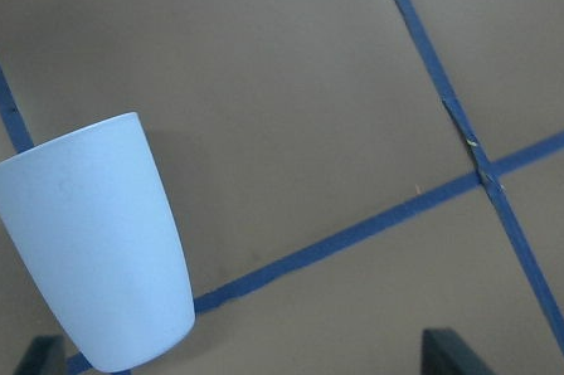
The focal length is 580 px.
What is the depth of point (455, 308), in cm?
33.5
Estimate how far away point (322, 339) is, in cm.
32.4
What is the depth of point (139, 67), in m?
0.33
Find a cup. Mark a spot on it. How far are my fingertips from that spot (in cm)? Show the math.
Where the fingertips would meet: pixel (239, 346), depth ~ 16.0 cm
Cup: pixel (81, 201), depth ~ 24.6 cm
Ahead = object depth - fingertip depth = 24.6 - 16.0 = 8.6 cm
Right of the fingertips ~ -6.0 cm
Down from the fingertips ~ -3.0 cm
Total distance = sqrt(ahead**2 + right**2 + down**2) = sqrt(8.6**2 + (-6.0)**2 + (-3.0)**2) = 10.9 cm
